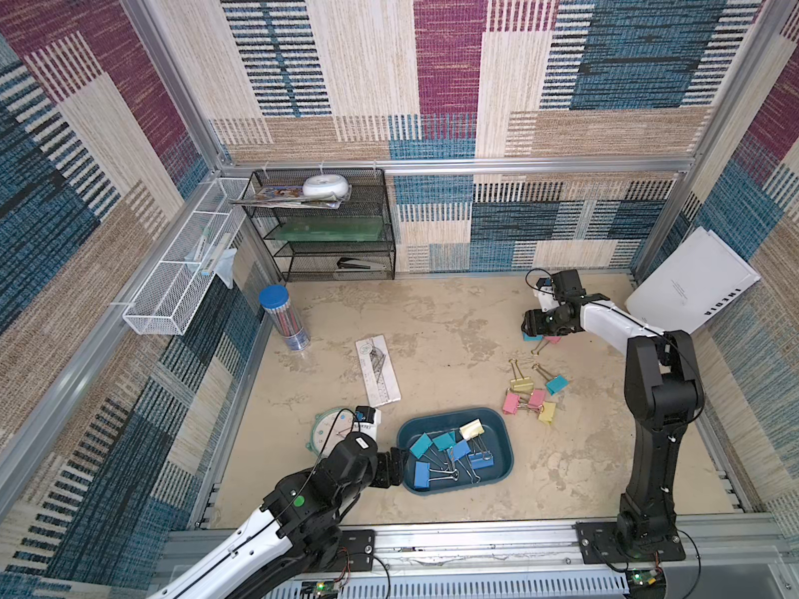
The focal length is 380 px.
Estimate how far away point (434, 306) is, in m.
1.150
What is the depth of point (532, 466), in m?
0.853
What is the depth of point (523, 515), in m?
0.793
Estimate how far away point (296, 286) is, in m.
1.205
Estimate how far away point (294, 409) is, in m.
0.950
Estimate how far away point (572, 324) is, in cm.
79.1
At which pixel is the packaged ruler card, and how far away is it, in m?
(382, 388), 0.972 m
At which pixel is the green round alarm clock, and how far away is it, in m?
(328, 425), 0.892 m
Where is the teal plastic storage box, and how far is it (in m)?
(444, 450), 0.855 m
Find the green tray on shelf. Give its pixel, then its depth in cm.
(359, 227), 107.9 cm
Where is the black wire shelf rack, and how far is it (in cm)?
(313, 222), 106.6 cm
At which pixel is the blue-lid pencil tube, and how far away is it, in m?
(275, 299), 0.915 m
